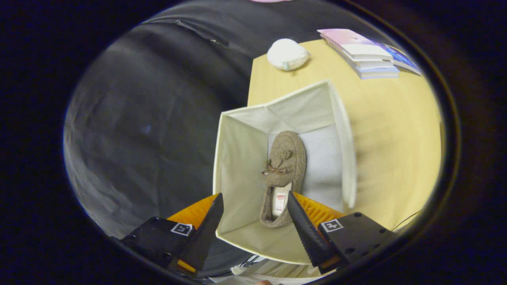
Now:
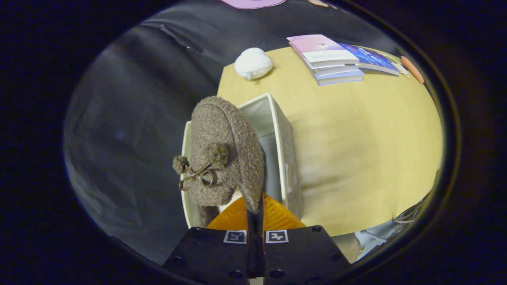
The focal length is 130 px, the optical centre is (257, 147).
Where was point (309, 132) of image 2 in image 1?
[357, 128]
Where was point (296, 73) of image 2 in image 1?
[334, 65]
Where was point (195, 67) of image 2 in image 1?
[222, 60]
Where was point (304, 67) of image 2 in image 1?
[341, 60]
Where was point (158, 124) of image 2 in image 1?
[185, 116]
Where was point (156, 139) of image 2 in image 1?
[183, 133]
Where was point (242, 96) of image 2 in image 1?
[279, 88]
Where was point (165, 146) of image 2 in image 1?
[193, 141]
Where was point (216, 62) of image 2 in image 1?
[244, 54]
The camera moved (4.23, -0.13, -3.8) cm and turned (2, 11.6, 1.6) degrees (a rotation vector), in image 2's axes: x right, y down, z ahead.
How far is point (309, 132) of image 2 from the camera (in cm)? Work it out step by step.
Same point in image 1: (357, 128)
Lens distortion: too large to triangulate
Depth by eye: about 31.1 cm
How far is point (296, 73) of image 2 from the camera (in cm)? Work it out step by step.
Same point in image 1: (334, 65)
Lens distortion: too large to triangulate
Depth by eye: about 37.0 cm
